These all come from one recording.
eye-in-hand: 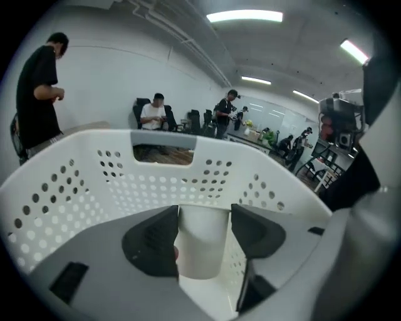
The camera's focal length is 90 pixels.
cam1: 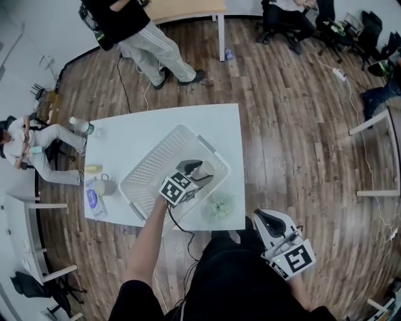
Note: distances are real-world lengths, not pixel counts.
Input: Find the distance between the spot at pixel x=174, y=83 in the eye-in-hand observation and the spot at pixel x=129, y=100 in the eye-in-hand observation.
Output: approx. 1.39 m
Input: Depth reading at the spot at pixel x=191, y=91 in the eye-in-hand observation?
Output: approx. 2.93 m
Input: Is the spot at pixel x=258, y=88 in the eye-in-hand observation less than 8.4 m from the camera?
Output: yes
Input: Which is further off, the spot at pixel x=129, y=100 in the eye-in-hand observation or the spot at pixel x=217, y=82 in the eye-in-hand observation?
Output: the spot at pixel x=217, y=82 in the eye-in-hand observation
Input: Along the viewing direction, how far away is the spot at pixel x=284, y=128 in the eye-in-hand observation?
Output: approx. 3.69 m
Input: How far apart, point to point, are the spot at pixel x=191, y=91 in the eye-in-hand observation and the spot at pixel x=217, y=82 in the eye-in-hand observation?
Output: approx. 2.14 m
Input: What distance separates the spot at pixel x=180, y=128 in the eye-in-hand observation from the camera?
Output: approx. 2.52 m
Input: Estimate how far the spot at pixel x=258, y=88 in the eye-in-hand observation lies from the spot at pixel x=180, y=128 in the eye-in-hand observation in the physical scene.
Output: approx. 4.59 m
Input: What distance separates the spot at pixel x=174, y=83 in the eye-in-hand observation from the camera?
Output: approx. 2.24 m
